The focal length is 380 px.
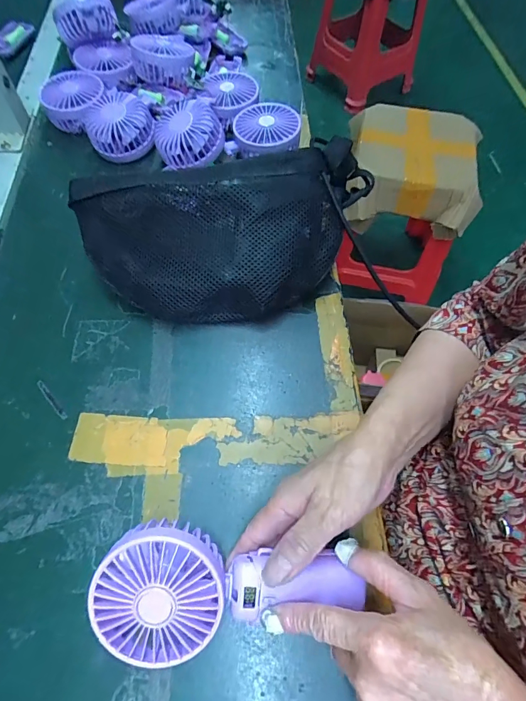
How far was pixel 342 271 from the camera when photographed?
117.7 cm

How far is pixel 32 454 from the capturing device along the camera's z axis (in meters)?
0.345

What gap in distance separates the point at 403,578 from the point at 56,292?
426 millimetres

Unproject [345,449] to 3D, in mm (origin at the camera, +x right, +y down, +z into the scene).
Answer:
(58, 69, 267)

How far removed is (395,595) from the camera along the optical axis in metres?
0.237

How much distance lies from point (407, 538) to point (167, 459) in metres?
0.223

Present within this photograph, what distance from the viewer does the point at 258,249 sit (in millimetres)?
373

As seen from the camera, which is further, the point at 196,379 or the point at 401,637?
the point at 196,379

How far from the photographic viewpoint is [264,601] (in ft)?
0.837

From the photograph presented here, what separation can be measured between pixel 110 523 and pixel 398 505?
0.255 meters

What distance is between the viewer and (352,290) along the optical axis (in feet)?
3.981

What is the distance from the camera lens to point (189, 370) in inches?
15.13

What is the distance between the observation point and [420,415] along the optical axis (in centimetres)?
29.4

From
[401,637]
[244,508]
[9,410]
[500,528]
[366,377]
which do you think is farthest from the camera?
[366,377]

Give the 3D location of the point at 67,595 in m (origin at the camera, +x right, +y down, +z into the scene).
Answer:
(-0.151, 0.190, 0.296)

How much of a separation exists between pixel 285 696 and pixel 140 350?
0.307 meters

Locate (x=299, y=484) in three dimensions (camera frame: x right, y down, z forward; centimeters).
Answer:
(2.5, 9.2, 26.3)

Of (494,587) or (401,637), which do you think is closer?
(401,637)

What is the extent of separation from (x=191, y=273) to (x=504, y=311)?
0.898ft

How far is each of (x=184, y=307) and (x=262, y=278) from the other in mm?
85

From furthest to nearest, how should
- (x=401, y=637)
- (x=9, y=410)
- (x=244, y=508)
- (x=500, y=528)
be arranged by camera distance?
(x=9, y=410) → (x=244, y=508) → (x=500, y=528) → (x=401, y=637)

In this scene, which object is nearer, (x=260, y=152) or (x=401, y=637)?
(x=401, y=637)

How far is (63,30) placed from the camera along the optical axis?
1.926ft
